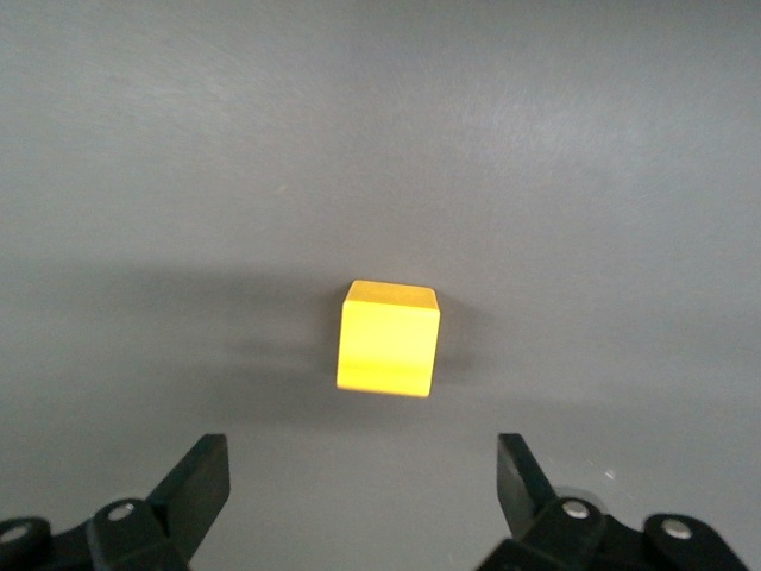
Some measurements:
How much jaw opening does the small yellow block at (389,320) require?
5.0 centimetres
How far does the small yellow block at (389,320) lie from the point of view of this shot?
23.7 centimetres
